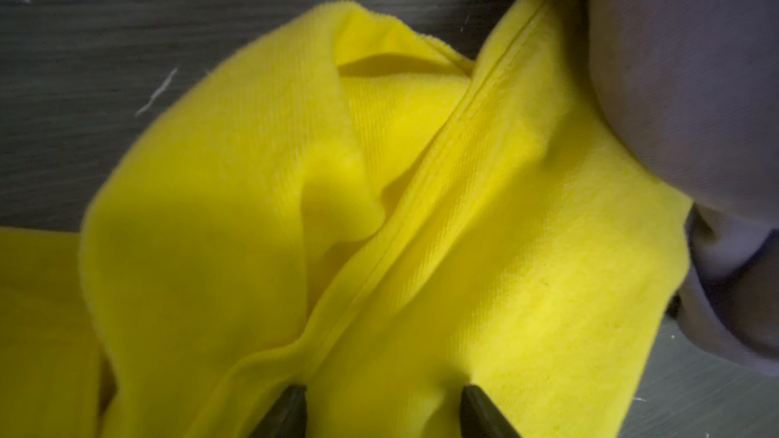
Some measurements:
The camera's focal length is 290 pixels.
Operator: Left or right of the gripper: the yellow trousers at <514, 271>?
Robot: right
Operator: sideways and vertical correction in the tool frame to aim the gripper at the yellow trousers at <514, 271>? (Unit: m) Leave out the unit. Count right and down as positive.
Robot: 0.045, -0.038
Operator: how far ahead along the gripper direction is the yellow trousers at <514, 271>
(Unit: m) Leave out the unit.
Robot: 0.018
